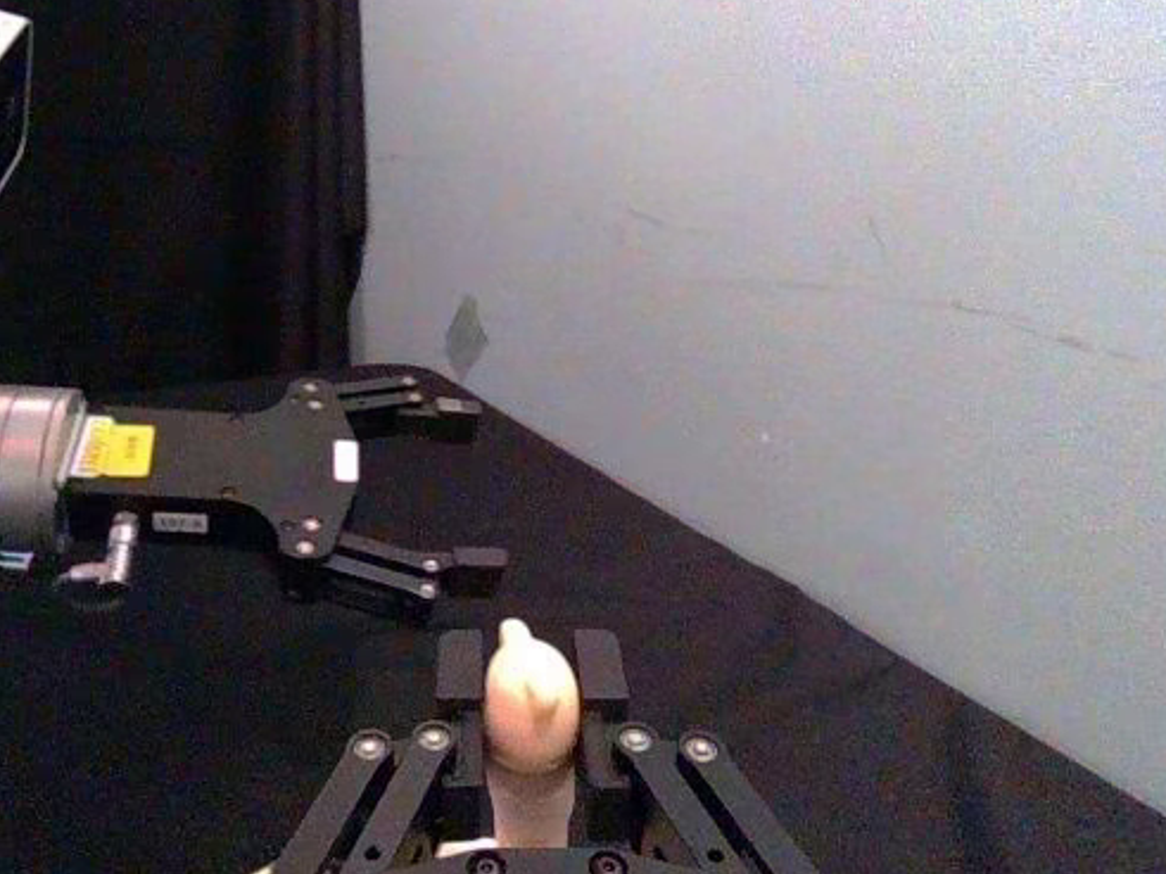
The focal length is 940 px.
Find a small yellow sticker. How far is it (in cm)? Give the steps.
Position in the image: (117, 452)
Edge pixels: (87, 445), (150, 454)
Size in pixels = √((150 − 87)² + (454 − 445)²) = 64 px
Physical size ≈ 2.1 cm
Depth = focal length × physical size / size in pixels = 940 × 2.1 / 64 = 30.8 cm
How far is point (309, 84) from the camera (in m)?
0.902
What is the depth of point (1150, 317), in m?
0.367
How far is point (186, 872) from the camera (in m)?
0.322
